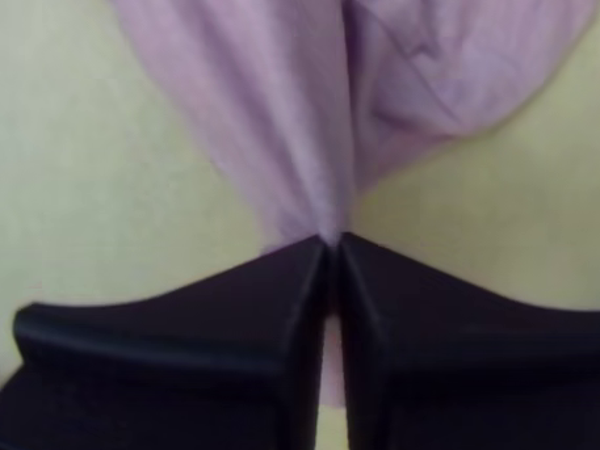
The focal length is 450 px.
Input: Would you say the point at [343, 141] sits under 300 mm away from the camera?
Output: yes
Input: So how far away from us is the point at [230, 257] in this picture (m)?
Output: 0.202
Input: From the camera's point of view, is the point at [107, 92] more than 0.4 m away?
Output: no
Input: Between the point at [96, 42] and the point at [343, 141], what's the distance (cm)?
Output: 13.5
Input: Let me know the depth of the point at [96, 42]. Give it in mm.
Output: 182
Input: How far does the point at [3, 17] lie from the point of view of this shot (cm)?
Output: 18.4
